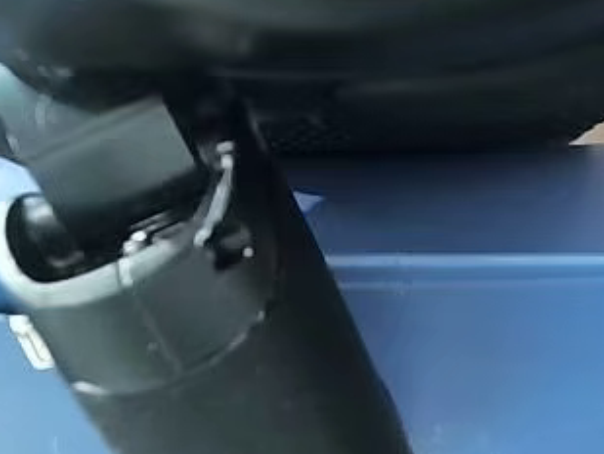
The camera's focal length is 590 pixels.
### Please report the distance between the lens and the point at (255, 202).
about 2.6 in

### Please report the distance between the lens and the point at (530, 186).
about 3.9 in

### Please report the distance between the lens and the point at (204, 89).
about 2.8 in

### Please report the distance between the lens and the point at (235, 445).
about 2.8 in

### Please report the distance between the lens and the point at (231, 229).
about 2.5 in

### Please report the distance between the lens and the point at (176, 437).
about 2.8 in

